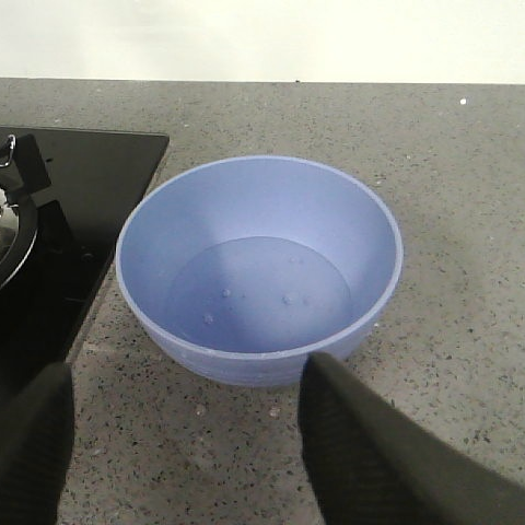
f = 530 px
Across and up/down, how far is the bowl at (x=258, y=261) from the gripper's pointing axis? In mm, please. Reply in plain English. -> It's 48 mm right and 57 mm down in the gripper's frame.
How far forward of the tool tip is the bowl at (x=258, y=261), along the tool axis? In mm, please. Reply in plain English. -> Roughly 222 mm.
